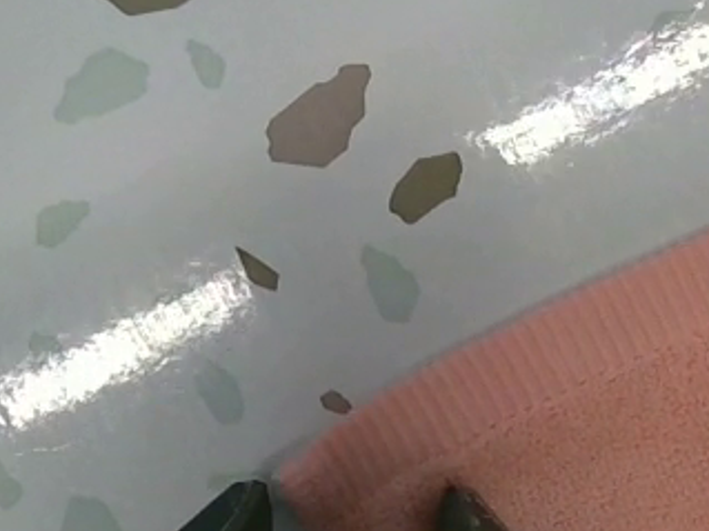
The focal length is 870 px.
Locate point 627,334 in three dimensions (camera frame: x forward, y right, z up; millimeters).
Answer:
(143, 46, -12)

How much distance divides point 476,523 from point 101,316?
0.245 feet

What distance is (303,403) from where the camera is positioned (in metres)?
0.149

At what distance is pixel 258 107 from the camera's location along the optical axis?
0.482ft

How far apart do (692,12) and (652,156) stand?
0.077 feet

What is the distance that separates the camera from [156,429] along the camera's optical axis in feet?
0.498

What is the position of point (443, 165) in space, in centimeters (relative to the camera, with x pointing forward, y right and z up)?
(14.5, 1.5, 1.6)

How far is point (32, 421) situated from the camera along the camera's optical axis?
0.154 meters

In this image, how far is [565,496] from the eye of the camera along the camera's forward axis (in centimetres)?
14.4

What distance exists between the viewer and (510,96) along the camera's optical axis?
5.65 inches

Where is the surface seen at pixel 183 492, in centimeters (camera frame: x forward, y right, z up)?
(15.2, -3.0, -4.0)

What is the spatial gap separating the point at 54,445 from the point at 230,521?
50mm

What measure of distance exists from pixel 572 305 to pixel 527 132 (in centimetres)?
2.9

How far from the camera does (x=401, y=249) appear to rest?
0.480ft

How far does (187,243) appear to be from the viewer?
14.9 cm

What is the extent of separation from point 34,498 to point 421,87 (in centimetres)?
9.9

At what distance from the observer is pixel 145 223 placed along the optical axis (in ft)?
0.491

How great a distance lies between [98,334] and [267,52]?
0.182 feet
